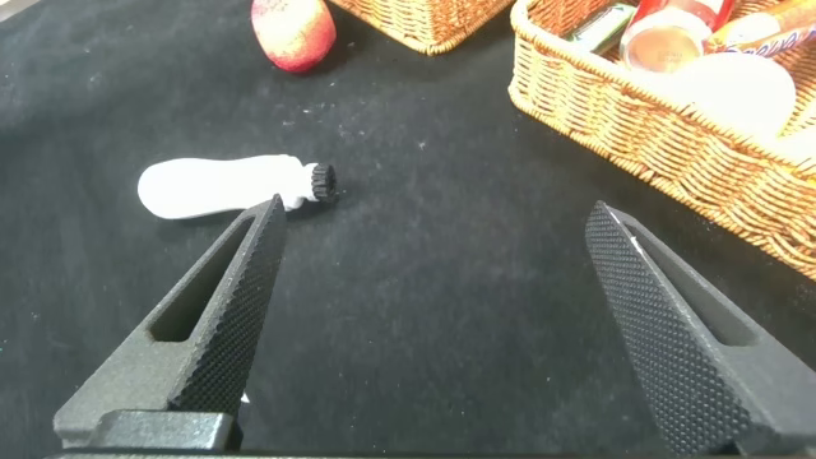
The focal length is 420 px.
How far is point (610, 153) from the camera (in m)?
0.279
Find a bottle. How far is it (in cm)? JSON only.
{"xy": [225, 188], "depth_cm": 30.1}
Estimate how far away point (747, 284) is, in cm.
22.7
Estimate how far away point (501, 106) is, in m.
0.326
